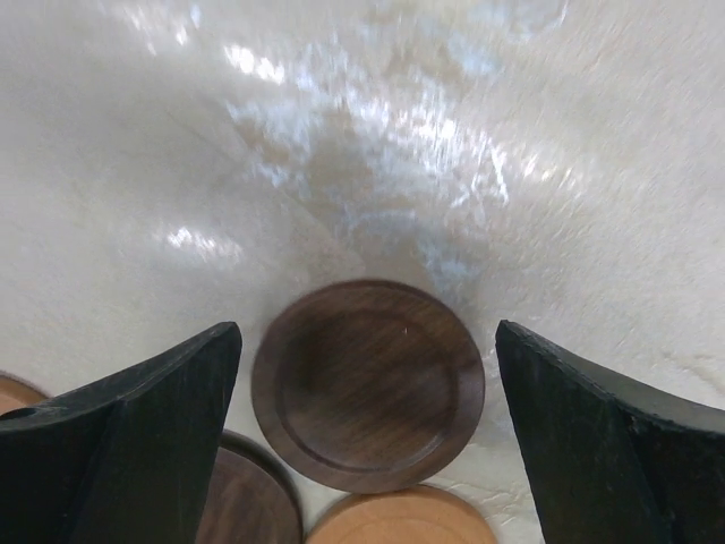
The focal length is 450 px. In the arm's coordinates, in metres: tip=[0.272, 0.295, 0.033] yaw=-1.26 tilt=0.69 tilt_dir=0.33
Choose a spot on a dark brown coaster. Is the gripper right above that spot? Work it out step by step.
Dark brown coaster: pixel (368, 382)
Going straight down, the gripper lands at: (368, 319)
Offset right in the image ≈ 0.000 m
Offset up in the image ≈ -0.025 m
Image right, in the arm's axes = (cos(yaw), sin(yaw)) = (cos(-1.26), sin(-1.26)) = (0.306, -0.952)
Image up, in the arm's axes = (-sin(yaw), cos(yaw)) = (0.952, 0.306)
Move = offset right × image right + offset up × image up = 0.000 × (0.306, -0.952) + (-0.025) × (0.952, 0.306) = (-0.024, -0.008) m
Target = tip + move = (0.272, 0.295) + (-0.024, -0.008) = (0.248, 0.287) m
Length of the move = √((-0.024)² + (-0.008)²) = 0.025 m
Lined up (within 0.02 m)? 0.025 ≥ 0.02, so no
